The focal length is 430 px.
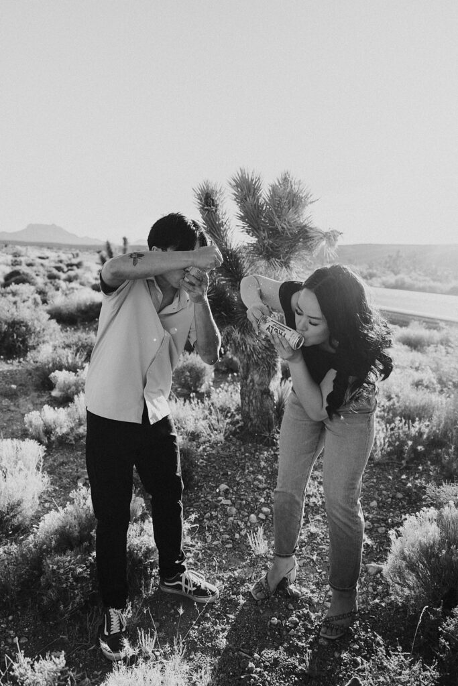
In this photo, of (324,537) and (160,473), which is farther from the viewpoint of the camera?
(324,537)

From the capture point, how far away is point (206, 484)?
4.39 m

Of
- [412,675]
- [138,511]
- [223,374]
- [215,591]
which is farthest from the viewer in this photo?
[223,374]

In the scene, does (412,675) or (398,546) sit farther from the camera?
(398,546)

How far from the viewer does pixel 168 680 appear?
6.92ft

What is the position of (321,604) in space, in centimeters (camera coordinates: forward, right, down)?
(291, 62, 176)

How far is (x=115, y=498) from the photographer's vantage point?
7.73ft

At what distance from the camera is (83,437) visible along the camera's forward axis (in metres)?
5.25

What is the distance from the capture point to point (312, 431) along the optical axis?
8.63ft

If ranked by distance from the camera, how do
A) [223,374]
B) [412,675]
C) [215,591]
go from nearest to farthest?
[412,675]
[215,591]
[223,374]

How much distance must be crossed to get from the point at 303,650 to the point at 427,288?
2574 centimetres

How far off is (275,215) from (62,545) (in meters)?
3.65

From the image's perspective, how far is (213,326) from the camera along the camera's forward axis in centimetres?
268

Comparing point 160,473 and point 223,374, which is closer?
point 160,473

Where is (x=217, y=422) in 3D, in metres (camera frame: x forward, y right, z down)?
(5.39, -0.14, 0.99)

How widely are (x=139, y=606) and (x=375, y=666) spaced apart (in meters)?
1.45

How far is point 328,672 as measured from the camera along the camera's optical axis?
2.36 m

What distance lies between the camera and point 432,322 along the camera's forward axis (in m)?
13.1

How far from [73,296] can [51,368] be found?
5.50 metres

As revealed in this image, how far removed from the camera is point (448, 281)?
3041 cm

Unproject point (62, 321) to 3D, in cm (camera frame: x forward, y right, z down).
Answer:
(1141, -438, -56)

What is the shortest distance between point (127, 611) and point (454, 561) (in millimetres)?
2085

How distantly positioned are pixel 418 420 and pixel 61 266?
75.5 ft
